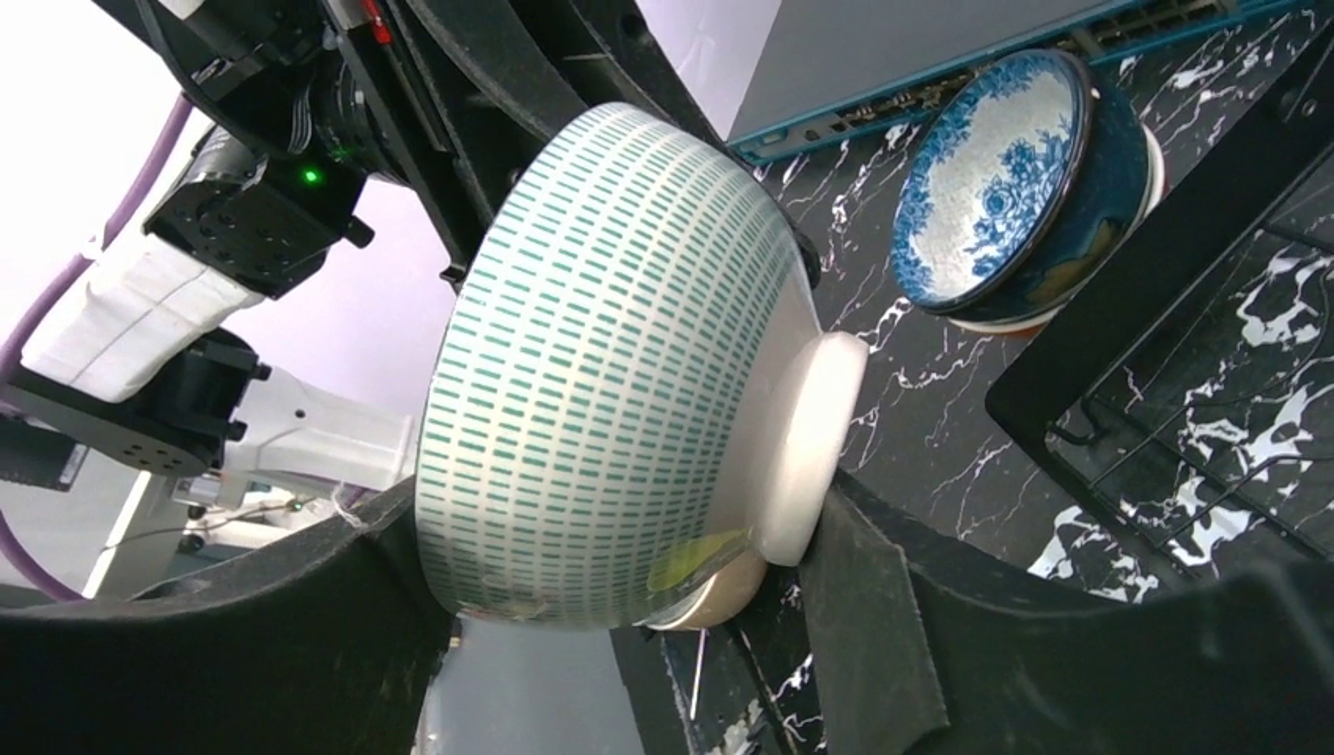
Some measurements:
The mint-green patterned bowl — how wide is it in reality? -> 0.065m.
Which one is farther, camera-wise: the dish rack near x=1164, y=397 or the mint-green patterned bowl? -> The dish rack.
